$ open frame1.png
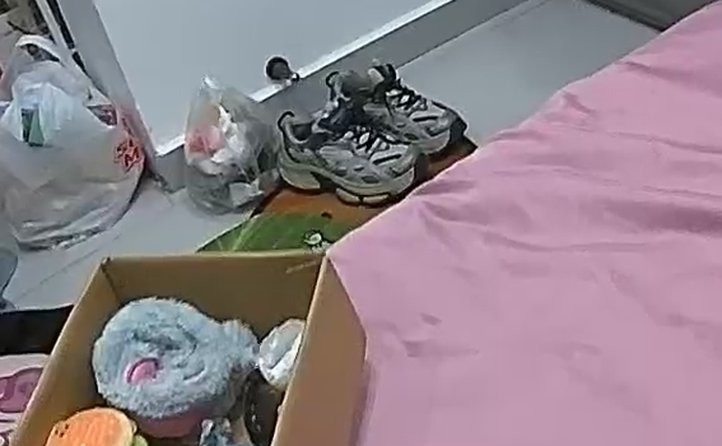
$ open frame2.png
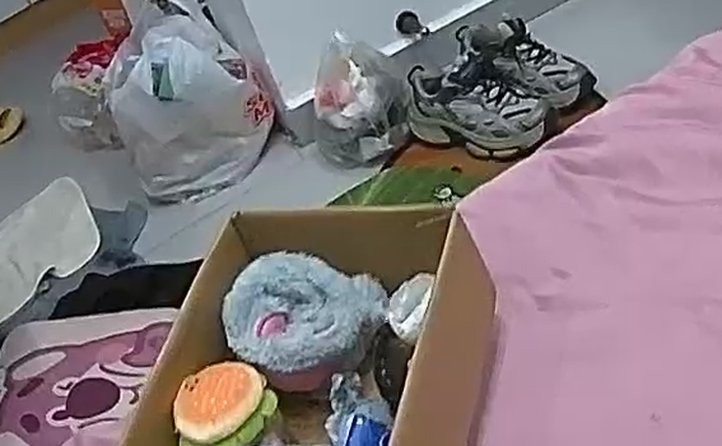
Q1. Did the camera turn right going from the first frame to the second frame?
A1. No.

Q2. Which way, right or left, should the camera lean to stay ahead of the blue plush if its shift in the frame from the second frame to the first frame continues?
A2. Left.

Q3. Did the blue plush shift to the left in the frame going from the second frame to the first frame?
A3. Yes.

